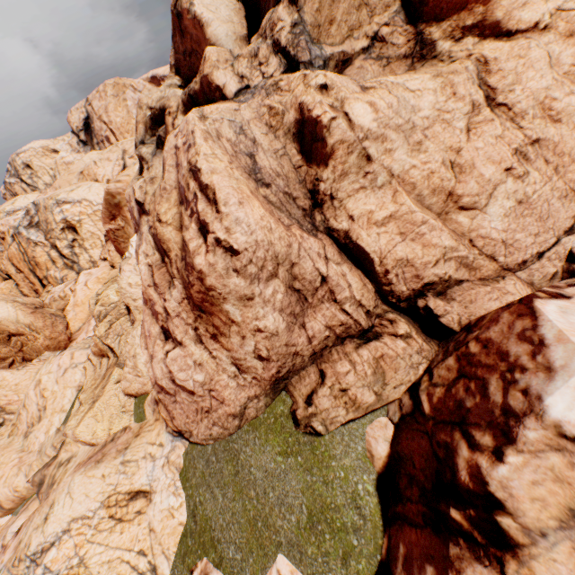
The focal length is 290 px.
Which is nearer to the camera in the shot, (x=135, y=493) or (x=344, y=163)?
(x=344, y=163)

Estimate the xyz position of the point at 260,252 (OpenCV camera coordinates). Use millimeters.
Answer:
(-471, -615, 5113)

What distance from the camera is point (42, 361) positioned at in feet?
79.0

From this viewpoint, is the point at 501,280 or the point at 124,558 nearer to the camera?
the point at 501,280

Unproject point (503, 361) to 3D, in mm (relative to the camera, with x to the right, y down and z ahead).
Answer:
(3018, 1035, 4016)

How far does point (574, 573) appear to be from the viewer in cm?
301

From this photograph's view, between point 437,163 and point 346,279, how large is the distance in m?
2.74

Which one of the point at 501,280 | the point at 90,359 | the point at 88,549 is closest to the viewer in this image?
the point at 501,280

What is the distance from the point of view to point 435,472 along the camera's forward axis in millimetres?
4238

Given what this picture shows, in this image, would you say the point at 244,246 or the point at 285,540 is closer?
the point at 244,246

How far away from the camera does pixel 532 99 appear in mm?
5008

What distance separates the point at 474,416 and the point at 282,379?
11.8 feet

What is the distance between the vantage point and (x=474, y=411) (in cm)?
396

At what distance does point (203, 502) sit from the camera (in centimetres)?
697

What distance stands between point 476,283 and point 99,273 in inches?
1489

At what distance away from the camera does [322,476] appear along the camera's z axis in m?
5.61

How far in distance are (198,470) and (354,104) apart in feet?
29.7

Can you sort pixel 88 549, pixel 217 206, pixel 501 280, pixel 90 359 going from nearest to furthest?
1. pixel 217 206
2. pixel 501 280
3. pixel 88 549
4. pixel 90 359

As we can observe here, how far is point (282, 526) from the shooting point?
221 inches

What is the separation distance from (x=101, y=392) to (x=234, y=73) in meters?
10.9

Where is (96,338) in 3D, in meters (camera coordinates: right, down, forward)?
(-7.39, 1.97, 11.13)

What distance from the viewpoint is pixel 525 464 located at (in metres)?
3.27

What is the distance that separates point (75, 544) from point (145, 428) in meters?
2.74
